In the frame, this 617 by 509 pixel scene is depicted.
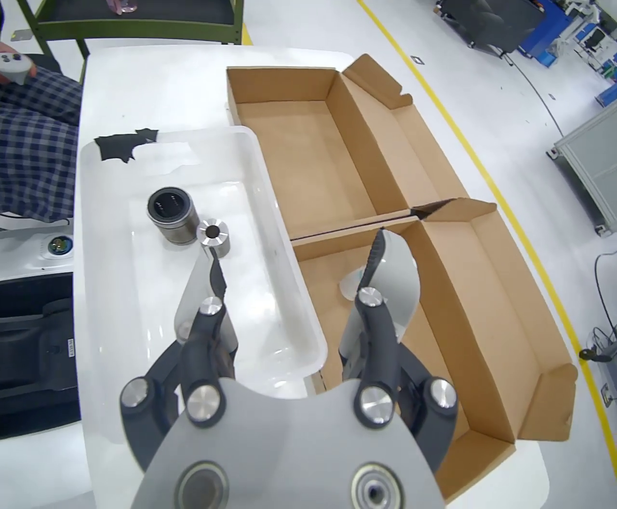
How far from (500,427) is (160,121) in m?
0.680

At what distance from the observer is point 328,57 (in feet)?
1.768

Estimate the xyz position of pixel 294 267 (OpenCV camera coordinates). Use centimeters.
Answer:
(-0.6, 2.5, 24.0)

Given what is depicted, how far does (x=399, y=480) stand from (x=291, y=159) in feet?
1.359

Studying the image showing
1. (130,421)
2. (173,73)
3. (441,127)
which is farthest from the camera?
(441,127)

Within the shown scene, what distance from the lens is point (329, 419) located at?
5.4 cm

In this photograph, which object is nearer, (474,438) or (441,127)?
(474,438)

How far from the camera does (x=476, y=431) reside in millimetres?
295

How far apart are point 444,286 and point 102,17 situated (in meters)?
1.264

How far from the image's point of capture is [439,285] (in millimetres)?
324

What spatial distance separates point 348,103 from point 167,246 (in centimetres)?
39.0

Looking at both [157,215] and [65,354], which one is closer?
[157,215]

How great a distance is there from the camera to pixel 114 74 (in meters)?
0.398

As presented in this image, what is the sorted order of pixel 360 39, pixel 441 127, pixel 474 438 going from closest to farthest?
pixel 474 438 < pixel 441 127 < pixel 360 39

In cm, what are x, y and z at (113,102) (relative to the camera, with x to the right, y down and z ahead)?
(-32.4, -24.5, 37.7)

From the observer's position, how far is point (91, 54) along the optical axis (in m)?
0.404

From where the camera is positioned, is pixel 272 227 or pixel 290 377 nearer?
pixel 290 377

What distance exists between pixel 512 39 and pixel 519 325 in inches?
134.13

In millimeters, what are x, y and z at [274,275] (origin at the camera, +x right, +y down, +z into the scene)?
(-36, 44, 322)

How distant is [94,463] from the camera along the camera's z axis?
209 millimetres

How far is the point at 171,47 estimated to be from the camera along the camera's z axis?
44.9 cm

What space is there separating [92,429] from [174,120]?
447 millimetres

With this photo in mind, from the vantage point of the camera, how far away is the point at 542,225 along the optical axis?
1373 mm
